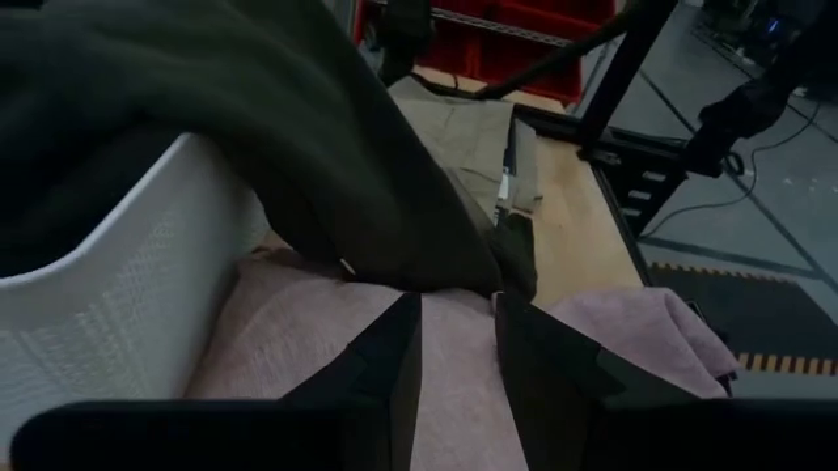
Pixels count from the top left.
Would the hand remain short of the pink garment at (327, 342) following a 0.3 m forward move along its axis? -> no
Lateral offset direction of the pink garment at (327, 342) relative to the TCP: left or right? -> From what I can see, left.
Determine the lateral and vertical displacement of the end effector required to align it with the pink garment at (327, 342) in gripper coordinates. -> Move the gripper 0.068 m left and 0.092 m down.
